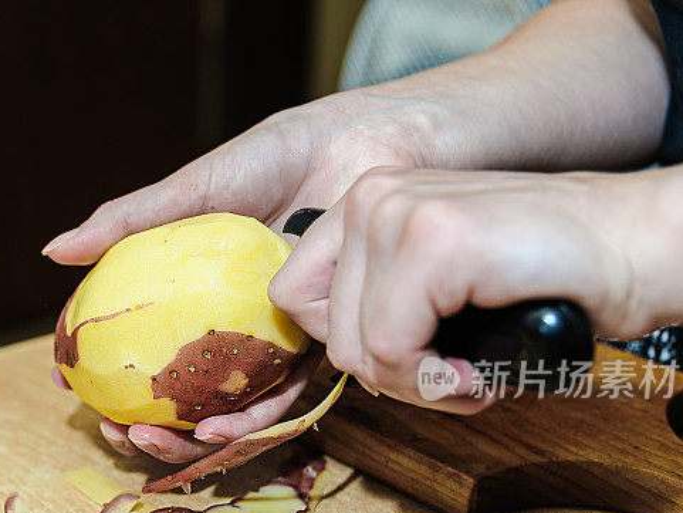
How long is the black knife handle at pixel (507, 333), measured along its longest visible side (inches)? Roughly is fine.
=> 4 inches
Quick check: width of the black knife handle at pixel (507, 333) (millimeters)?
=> 24 millimeters
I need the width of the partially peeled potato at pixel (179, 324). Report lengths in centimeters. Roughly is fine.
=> 7 centimeters
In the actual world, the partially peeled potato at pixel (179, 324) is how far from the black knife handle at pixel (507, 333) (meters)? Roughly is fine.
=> 0.12 meters
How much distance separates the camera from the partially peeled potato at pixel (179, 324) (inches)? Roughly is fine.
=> 21 inches
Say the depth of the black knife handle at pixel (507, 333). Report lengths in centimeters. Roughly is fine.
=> 46 centimeters
